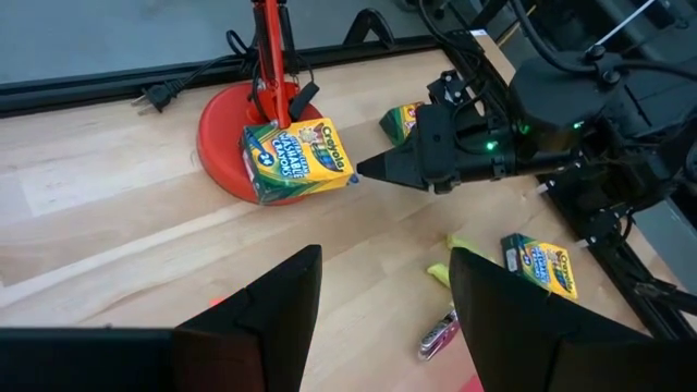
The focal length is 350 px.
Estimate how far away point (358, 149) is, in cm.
46.1
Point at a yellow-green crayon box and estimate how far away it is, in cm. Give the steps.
Pixel: (296, 159)
Edges: (246, 167), (342, 147)
Size in pixels = √((342 - 246)² + (167 - 147)²) = 98 px
Physical size ≈ 10.2 cm
Distance from the camera = focal length · physical size / size in pixels = 350 · 10.2 / 98 = 36.4 cm
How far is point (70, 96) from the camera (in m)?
0.320
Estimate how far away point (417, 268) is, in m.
0.418
